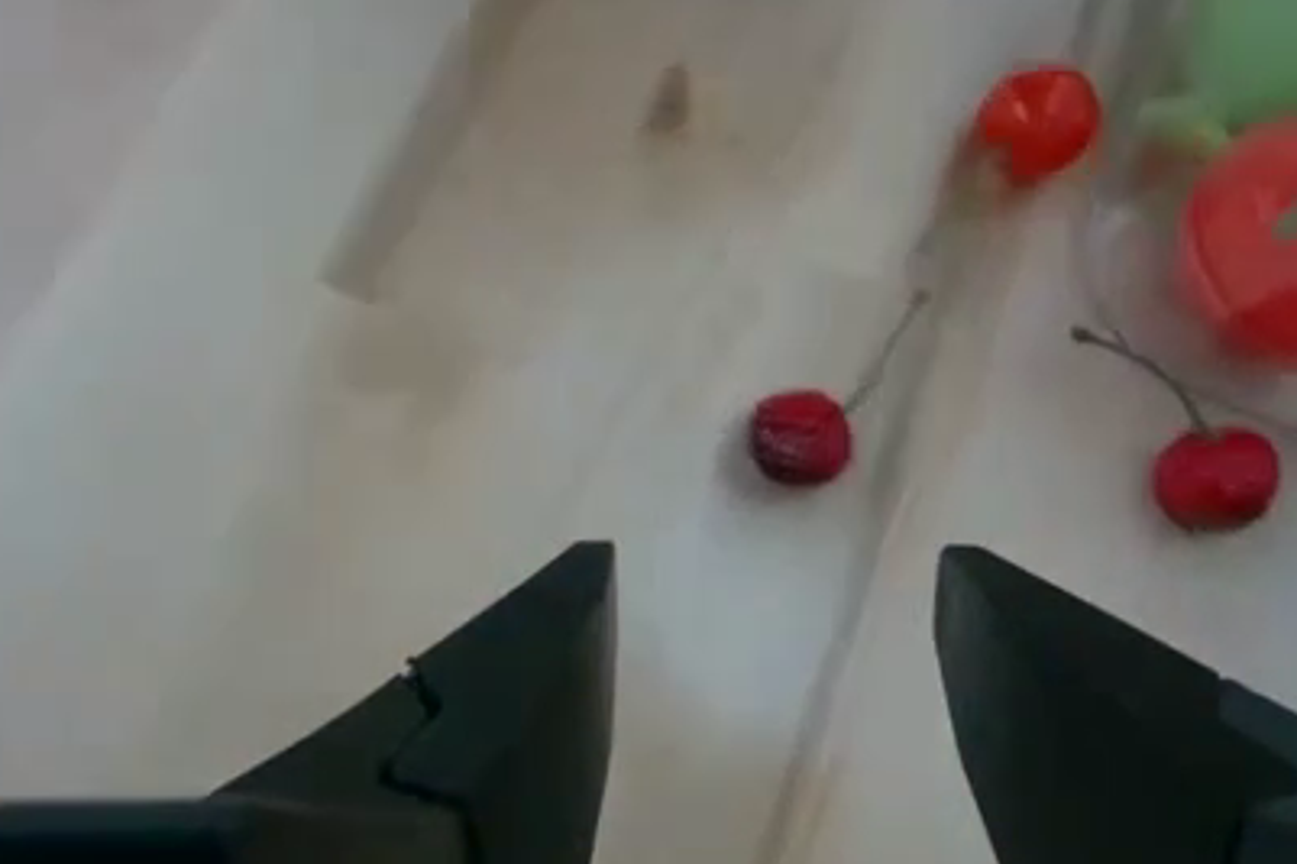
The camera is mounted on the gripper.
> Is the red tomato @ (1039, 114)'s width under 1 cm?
no
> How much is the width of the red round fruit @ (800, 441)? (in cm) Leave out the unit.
2.0
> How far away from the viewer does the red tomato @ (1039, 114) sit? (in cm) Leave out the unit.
21.9
